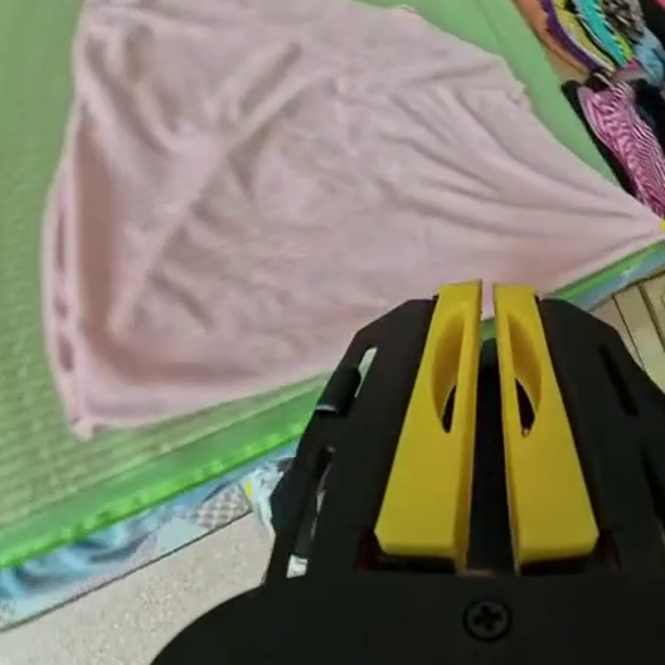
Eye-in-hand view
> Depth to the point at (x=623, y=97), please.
26.7 inches
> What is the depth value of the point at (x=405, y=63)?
16.2 inches
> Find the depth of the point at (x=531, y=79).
23.0 inches
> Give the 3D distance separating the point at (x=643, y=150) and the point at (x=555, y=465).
36.1 inches
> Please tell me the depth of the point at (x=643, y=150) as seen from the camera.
25.5 inches
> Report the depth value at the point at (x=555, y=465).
2.6 inches
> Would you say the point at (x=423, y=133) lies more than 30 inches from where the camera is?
no
